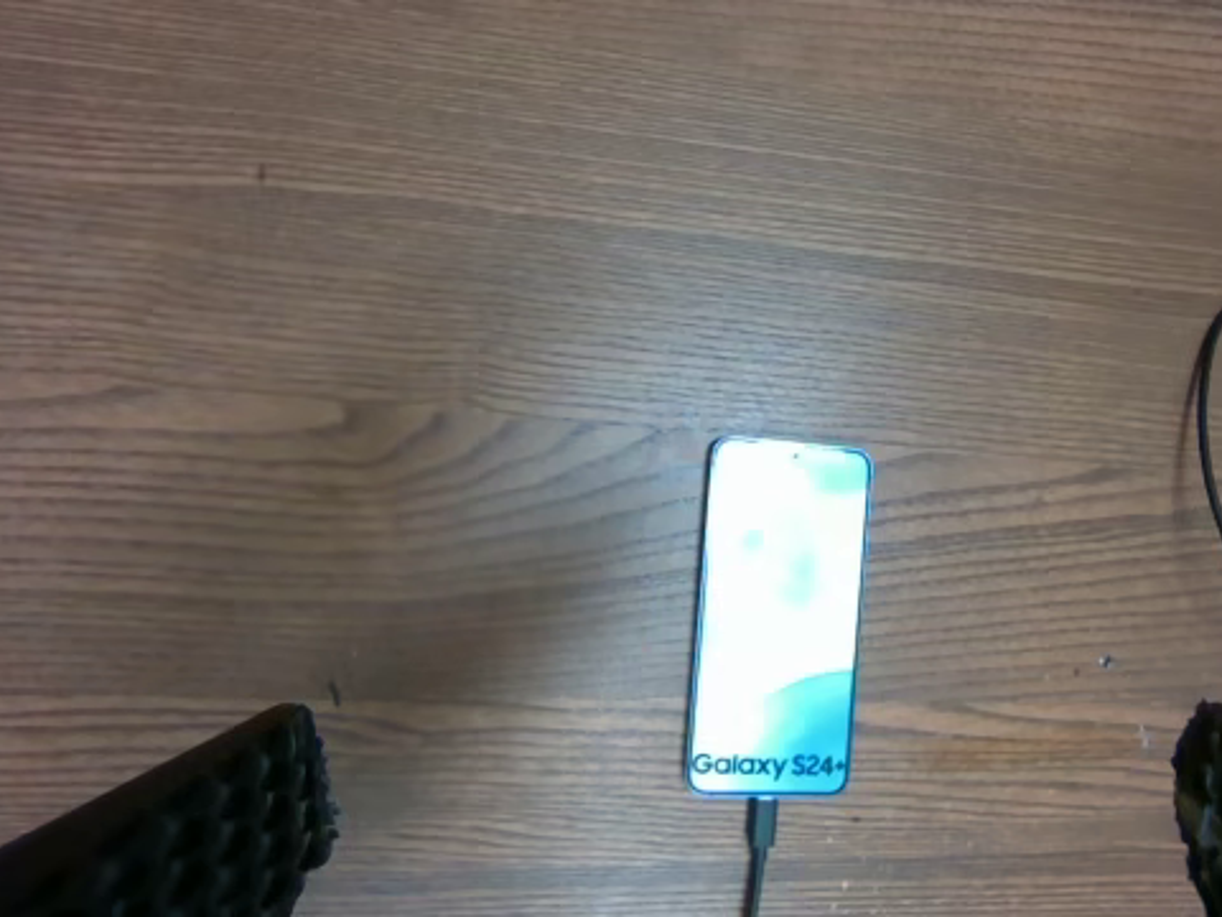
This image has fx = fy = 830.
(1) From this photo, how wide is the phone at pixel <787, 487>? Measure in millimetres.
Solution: 73 mm
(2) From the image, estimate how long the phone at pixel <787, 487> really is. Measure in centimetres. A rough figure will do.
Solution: 16 cm
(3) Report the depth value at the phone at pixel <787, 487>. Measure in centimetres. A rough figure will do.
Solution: 37 cm
